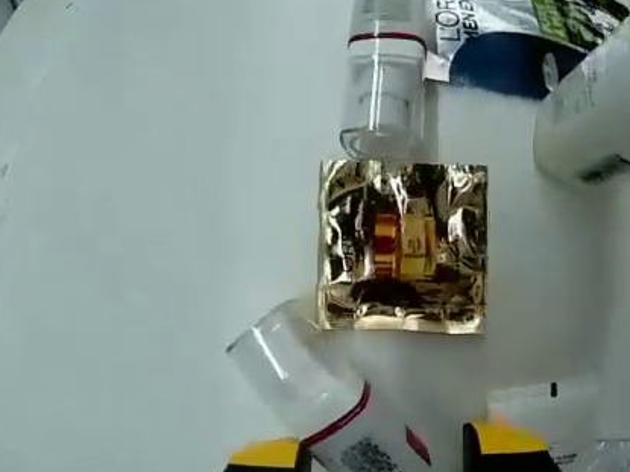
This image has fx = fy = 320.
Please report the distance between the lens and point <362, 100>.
about 101mm

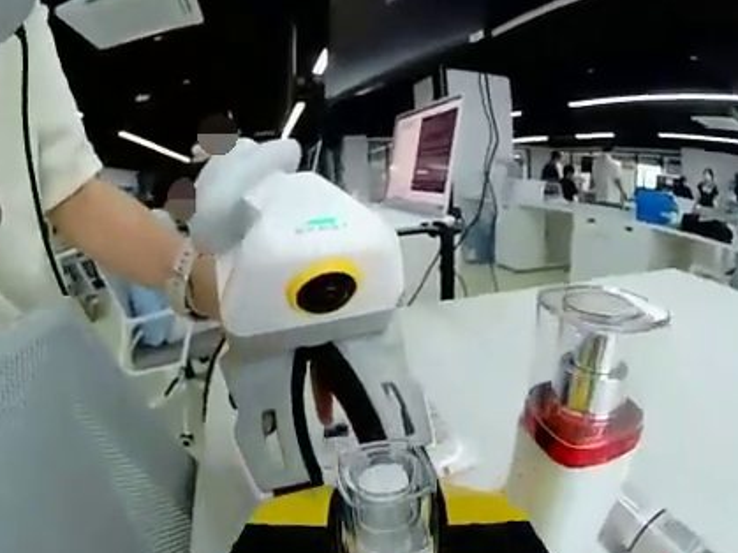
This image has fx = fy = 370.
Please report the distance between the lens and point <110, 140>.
about 3745mm

